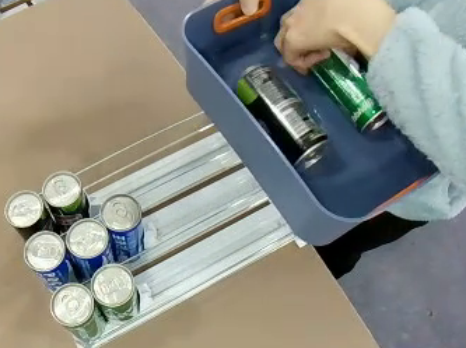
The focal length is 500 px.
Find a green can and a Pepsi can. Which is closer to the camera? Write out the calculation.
Green can: at (340, 76), depth ≈ 52.8 cm
Pepsi can: at (122, 213), depth ≈ 61.7 cm
Compare the depths: 52.8 < 61.7
Closer to the camera: green can
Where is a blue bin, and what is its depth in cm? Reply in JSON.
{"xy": [374, 167], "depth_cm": 55.1}
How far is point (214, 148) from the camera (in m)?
0.800
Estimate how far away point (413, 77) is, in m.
0.405
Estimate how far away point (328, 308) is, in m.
0.725
